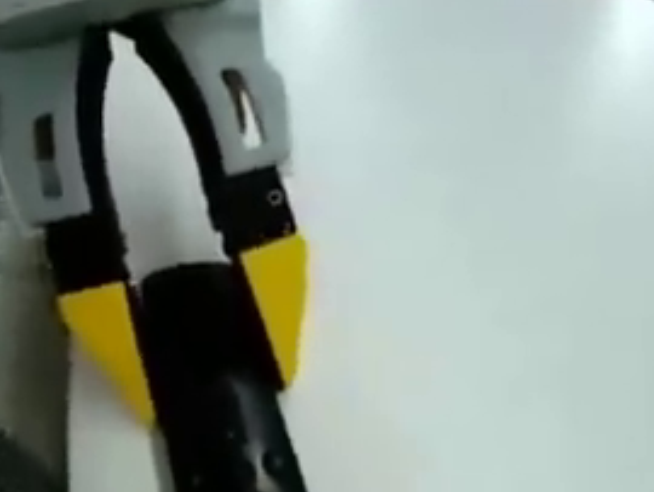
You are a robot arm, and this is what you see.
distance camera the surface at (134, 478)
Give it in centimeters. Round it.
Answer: ~14 cm
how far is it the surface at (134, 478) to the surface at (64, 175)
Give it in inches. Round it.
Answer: ~4 in
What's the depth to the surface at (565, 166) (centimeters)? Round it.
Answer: ~28 cm
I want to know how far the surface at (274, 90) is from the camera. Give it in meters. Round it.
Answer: ~0.15 m
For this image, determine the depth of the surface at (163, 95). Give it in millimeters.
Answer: ~308 mm
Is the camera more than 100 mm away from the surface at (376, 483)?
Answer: yep
